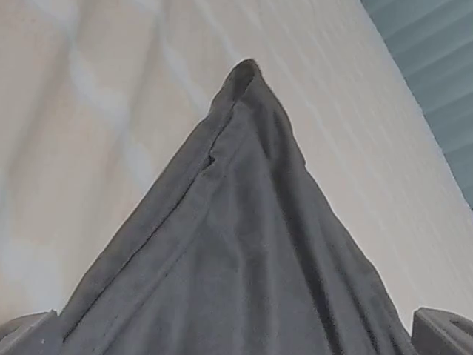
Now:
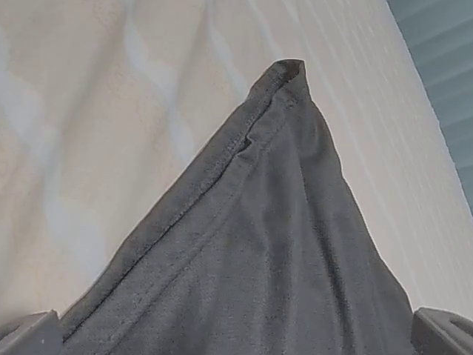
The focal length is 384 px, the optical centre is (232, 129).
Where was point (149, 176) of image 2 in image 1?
[105, 207]
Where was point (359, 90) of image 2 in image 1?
[332, 88]
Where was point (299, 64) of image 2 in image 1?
[252, 69]
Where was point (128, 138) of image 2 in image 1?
[80, 170]
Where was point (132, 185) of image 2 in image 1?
[88, 218]
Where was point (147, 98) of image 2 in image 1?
[98, 126]
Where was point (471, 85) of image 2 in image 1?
[451, 69]
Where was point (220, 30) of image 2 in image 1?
[175, 46]
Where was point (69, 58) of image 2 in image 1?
[11, 96]
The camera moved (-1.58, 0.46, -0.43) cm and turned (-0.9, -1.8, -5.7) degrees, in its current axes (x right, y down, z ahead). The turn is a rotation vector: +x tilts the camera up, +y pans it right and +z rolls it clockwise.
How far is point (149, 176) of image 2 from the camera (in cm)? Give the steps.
Same point in image 1: (105, 207)
Lens distortion: too large to triangulate
Estimated depth ~ 16.2 cm
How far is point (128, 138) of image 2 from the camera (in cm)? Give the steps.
Same point in image 1: (80, 170)
Lens distortion: too large to triangulate
Estimated depth ~ 15.9 cm
